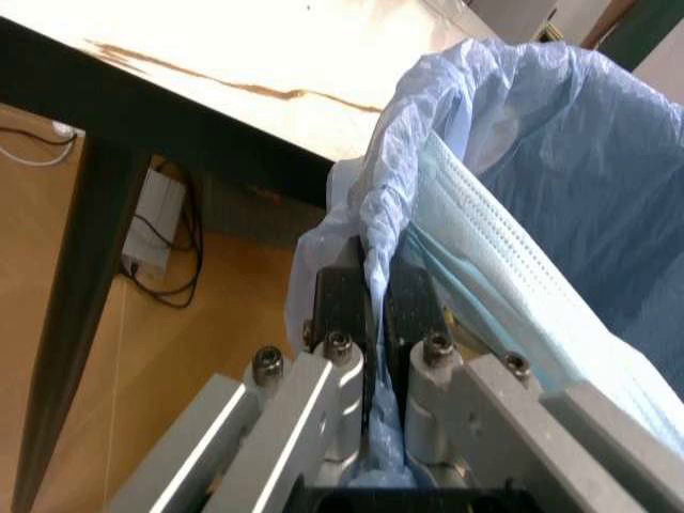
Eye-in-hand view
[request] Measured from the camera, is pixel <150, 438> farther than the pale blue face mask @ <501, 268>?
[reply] yep
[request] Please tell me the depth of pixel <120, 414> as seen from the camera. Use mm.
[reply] 763 mm
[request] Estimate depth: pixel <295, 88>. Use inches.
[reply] 9.7 in
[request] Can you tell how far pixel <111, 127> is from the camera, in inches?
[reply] 7.4 in
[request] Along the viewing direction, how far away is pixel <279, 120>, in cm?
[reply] 21.9 cm
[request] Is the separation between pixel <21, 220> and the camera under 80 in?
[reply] yep
